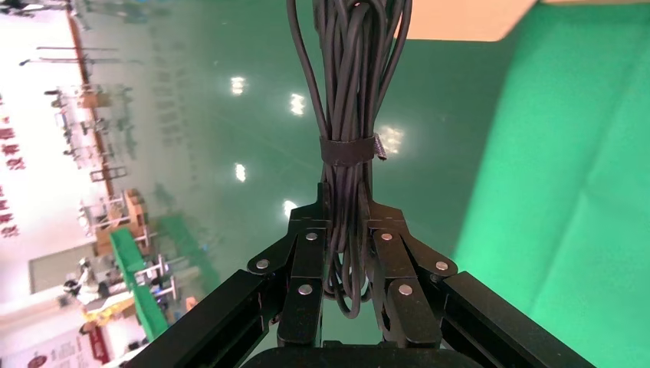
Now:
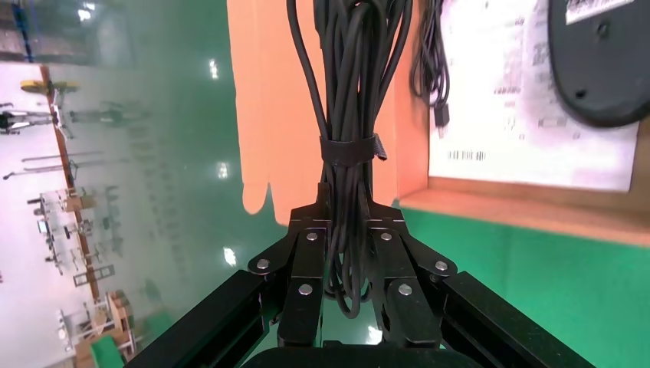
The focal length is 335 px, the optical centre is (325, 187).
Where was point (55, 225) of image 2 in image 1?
[72, 120]
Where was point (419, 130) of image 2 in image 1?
out of view
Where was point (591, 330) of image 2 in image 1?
out of view
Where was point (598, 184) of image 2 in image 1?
out of view
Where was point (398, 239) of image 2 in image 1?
on the gripper
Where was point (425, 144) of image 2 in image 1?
out of view
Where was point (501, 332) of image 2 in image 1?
on the gripper
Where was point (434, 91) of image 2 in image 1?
out of view
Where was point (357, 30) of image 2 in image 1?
moved
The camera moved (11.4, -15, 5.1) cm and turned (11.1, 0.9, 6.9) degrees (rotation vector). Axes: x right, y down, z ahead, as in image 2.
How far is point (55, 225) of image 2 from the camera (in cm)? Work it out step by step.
Match in image 1: (72, 120)
Lens distortion: small
With the camera's turn undone = (72, 120) rotated by (-11.1, -0.9, -6.9) degrees = (64, 216)
Shift in x = 64 - 55 = 9 px, too small to triangulate
Depth ≈ 509.7 cm
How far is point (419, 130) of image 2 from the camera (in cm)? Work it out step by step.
Match in image 1: out of view, so can't triangulate
Depth ≈ 30.4 cm
